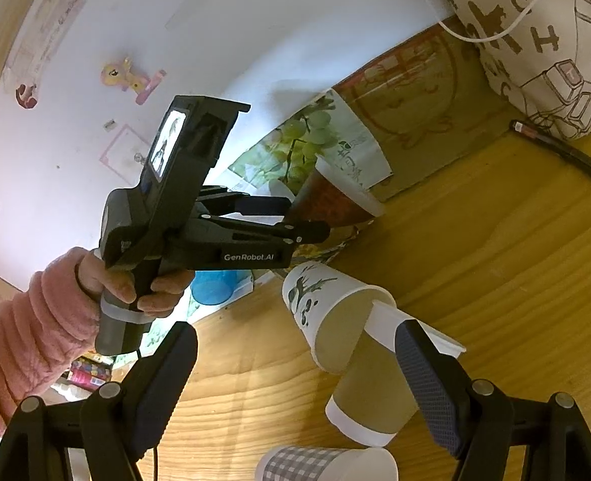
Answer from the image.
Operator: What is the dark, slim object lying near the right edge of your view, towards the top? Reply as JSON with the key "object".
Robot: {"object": "pen"}
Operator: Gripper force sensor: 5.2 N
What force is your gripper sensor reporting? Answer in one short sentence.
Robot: My gripper force sensor reads 5.2 N.
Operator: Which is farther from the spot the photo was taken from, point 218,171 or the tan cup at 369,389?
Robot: point 218,171
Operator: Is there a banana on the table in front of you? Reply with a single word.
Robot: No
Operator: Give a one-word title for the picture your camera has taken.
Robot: Cups
